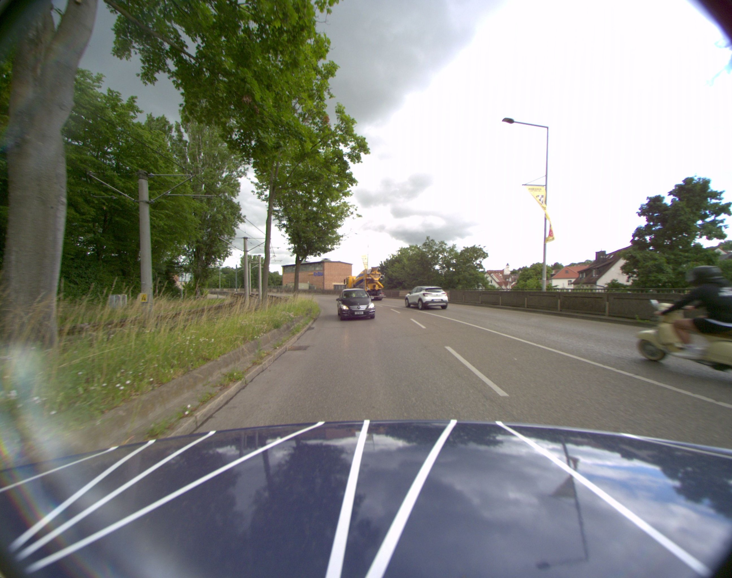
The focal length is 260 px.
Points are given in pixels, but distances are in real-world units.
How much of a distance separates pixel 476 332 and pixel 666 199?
15517 millimetres

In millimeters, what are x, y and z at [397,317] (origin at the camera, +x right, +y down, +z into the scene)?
(1708, 1434, 14656)

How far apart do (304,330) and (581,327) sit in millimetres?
10093

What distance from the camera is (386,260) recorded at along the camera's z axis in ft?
178

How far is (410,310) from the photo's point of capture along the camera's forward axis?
58.2ft

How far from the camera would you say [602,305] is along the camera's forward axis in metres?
9.73

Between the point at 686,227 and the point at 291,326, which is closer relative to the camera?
the point at 291,326

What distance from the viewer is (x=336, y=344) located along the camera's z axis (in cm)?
790

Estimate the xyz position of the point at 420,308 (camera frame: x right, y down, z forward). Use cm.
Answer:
(353, 109, 1715)

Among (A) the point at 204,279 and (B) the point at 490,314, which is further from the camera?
(A) the point at 204,279

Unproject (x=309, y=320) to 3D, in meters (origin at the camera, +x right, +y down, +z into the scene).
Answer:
(-2.82, 1.39, 12.50)

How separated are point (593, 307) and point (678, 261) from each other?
798 centimetres

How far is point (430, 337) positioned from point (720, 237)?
54.6 feet

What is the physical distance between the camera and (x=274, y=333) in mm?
7639

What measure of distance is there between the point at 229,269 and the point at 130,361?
64.3 metres

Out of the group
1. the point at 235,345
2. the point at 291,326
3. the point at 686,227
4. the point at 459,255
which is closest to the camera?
the point at 235,345

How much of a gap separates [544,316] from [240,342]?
12667mm

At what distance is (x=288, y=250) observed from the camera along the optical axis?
17062 mm

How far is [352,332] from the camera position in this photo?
32.1ft

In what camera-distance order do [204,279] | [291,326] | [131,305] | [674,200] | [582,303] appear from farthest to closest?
[204,279] > [131,305] > [674,200] > [582,303] > [291,326]

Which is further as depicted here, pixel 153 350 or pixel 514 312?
pixel 514 312

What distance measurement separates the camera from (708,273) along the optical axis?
12.3 meters

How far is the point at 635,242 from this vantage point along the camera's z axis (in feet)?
48.7
